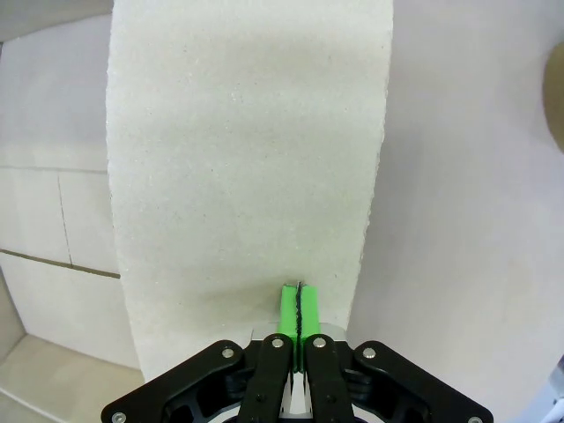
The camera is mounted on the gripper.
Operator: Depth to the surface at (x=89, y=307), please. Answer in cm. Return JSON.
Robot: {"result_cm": 27.0}
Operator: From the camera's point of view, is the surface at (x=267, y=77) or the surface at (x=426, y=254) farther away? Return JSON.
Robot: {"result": "surface at (x=426, y=254)"}
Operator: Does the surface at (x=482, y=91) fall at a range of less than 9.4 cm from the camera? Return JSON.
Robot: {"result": false}
